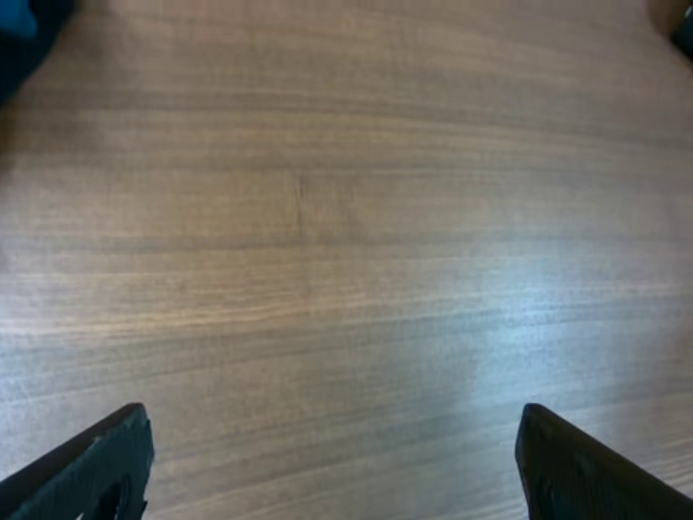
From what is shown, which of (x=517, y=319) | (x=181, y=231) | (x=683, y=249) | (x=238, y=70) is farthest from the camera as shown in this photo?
(x=683, y=249)

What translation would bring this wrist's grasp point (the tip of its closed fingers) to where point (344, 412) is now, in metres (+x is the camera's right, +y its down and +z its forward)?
(0.001, 0.058, 0.187)

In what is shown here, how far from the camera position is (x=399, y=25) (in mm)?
385

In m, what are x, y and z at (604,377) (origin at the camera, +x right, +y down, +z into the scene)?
(0.201, 0.092, 0.367)

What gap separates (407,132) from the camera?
1.177 feet

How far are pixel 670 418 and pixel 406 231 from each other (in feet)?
0.892

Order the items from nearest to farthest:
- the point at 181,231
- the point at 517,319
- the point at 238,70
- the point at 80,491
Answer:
1. the point at 80,491
2. the point at 181,231
3. the point at 238,70
4. the point at 517,319

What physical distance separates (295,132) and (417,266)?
0.413 ft

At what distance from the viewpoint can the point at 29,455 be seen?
0.219 metres

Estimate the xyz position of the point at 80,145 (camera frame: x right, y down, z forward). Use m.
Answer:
(-0.154, -0.066, 0.266)

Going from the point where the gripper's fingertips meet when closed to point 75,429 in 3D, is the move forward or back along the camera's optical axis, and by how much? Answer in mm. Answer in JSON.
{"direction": "forward", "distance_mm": 134}

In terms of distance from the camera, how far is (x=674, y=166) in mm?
476

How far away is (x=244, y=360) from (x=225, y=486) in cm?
6.7

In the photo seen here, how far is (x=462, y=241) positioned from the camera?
0.350m

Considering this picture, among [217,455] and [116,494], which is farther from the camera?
[217,455]

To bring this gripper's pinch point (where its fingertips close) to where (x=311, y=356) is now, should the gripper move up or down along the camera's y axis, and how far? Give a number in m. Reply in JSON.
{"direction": "down", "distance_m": 0.024}

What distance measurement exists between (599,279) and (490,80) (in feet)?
0.636

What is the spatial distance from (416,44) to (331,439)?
31.3 centimetres

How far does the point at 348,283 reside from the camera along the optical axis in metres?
0.306

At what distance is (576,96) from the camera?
448 mm

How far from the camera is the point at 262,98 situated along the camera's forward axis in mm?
319

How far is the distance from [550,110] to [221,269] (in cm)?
33.2

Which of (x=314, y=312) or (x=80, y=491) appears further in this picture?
(x=314, y=312)

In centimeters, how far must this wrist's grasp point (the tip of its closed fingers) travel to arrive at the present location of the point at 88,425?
19.3

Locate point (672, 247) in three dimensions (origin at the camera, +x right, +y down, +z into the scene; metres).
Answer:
(0.305, -0.012, 0.440)

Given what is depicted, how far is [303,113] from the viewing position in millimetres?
329
